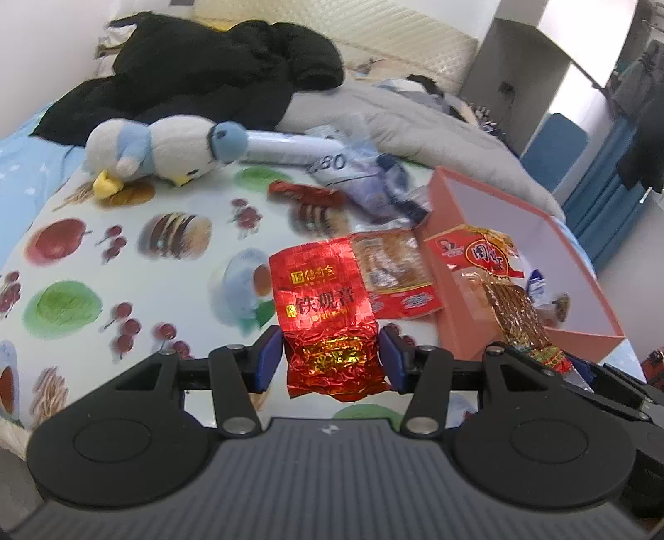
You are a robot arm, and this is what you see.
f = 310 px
nearest to cam (the spot at column 354, row 14|the spot at column 139, row 80)	spot at column 139, row 80
the spot at column 146, row 119 depth estimate (mm)	508
the spot at column 467, row 163 range from camera (mm)	806
farther object (the spot at column 249, row 274 | the spot at column 212, row 168)	spot at column 212, row 168
the spot at column 469, row 209 camera range (mm)	572
the spot at column 146, row 119 to the spot at column 139, row 80 dist (mm)	111
